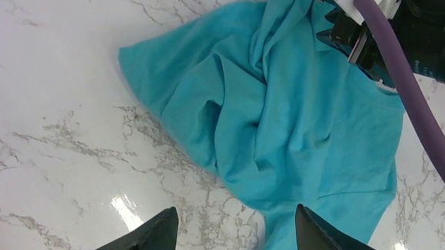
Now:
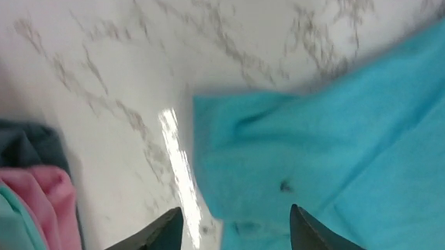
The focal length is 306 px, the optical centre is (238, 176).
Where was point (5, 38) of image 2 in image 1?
out of view
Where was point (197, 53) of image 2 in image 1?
[61, 160]
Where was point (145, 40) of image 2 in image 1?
[18, 164]
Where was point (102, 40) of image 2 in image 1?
out of view
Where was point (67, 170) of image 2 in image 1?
out of view
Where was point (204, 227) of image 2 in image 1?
out of view
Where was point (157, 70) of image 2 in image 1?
[34, 181]
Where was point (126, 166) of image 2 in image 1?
out of view
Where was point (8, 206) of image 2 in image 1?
out of view
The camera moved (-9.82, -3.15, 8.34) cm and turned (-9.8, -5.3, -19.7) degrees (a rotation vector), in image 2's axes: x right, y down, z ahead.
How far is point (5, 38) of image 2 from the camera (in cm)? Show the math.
Match in image 1: out of view, so can't triangulate
Depth by eye ≈ 21.7 cm
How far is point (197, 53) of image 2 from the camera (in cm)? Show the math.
Match in image 1: (61, 160)
Lens distortion: small
With the camera's turn undone = (61, 160) rotated by (9.8, 5.3, 19.7) degrees = (115, 55)
Disparity in x = 115 - 197 = -82 px
Pixels from centre = 115 - 238 = -123 px
Depth = (focal length * move right - pixels from centre * move ahead) / disparity = (306 * (-9.82) - (-123) * 8.34) / (-82) = (-3004.92 - (-1025.82)) / (-82) = -1979.1 / (-82) = 24.1 cm
